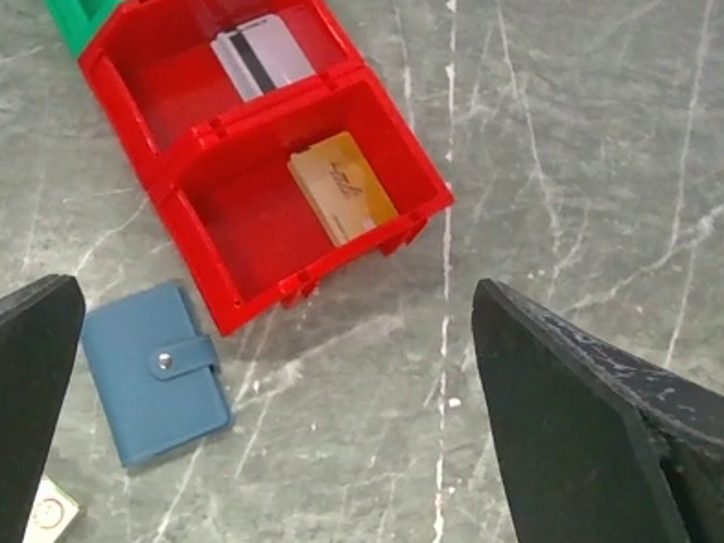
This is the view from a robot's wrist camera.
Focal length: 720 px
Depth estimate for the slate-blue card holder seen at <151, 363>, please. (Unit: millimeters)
483
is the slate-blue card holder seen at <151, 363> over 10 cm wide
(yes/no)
no
